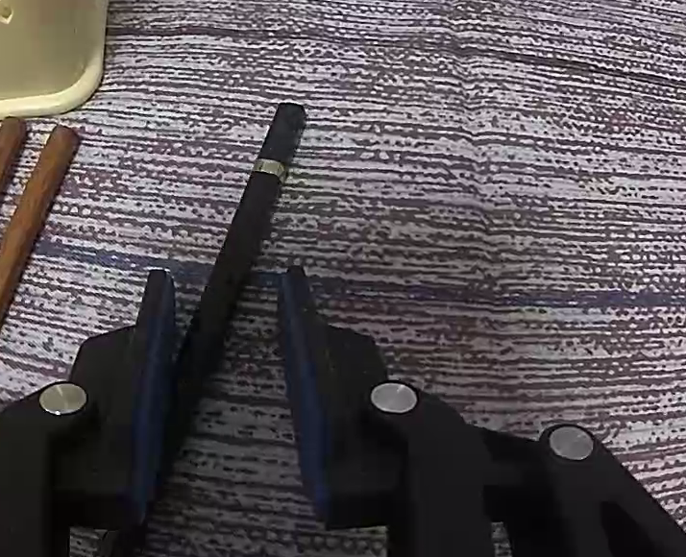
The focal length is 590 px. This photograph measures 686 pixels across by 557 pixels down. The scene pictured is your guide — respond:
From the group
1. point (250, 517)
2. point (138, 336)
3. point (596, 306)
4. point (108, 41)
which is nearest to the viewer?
point (138, 336)

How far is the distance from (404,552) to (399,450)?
0.02 meters

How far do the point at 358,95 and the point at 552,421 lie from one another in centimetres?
9.9

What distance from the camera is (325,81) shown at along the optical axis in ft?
0.52

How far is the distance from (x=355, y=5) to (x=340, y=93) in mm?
38

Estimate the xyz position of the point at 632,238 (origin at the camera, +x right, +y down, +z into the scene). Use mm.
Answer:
(79, -6, 147)

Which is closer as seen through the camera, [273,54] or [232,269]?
[232,269]

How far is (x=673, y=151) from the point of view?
0.527 ft

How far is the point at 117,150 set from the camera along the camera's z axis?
144mm

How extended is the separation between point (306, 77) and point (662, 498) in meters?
0.15

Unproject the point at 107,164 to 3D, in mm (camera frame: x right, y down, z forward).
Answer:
(-61, -28, 142)

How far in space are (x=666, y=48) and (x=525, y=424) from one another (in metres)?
0.14

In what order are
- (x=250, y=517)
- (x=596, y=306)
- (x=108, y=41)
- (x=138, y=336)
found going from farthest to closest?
(x=108, y=41) > (x=596, y=306) > (x=250, y=517) > (x=138, y=336)

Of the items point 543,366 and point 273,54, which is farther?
point 273,54

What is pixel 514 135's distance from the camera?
0.16 metres

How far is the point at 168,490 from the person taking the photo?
0.11 meters

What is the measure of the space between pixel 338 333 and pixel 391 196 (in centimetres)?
5.6

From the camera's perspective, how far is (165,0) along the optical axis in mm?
166

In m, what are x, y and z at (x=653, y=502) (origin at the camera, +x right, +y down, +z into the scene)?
(0.041, 0.031, 0.066)

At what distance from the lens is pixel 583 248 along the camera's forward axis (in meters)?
0.14

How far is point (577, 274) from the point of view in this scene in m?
0.14

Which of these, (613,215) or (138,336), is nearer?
(138,336)

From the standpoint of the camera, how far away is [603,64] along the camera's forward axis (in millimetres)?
171
